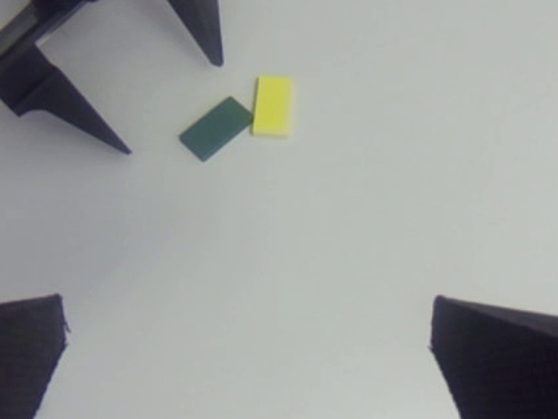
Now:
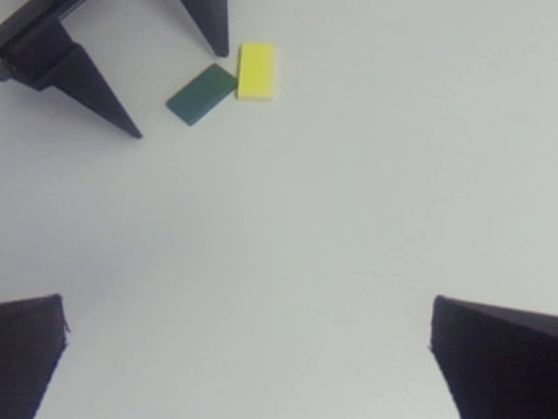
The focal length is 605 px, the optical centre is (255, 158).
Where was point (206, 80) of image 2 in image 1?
[220, 115]
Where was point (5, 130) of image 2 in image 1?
[14, 157]
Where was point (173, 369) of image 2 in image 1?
[177, 412]
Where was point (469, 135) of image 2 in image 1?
[486, 181]
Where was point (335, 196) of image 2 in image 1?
[348, 241]
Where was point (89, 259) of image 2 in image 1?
[96, 296]
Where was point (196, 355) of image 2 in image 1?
[200, 399]
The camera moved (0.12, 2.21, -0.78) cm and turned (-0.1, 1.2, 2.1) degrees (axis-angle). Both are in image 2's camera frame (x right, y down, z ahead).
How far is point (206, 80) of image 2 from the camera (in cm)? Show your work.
Same point in image 1: (220, 115)
Lens distortion: small
Corrected for the turn = (220, 115) rotated by (0.1, -1.2, -2.1) degrees = (206, 115)
Disparity in y = 115 - 80 = 35 px
Pixels from centre = 115 - 158 = -43 px
Depth = (focal length * move down - pixels from centre * move ahead) / disparity = (605 * 2.21 - (-43) * (-0.78)) / 35 = (1337.05 - 33.54) / 35 = 1303.51 / 35 = 37.2 cm
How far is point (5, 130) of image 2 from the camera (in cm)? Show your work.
Same point in image 1: (14, 157)
Lens distortion: too large to triangulate
Depth: about 35.7 cm
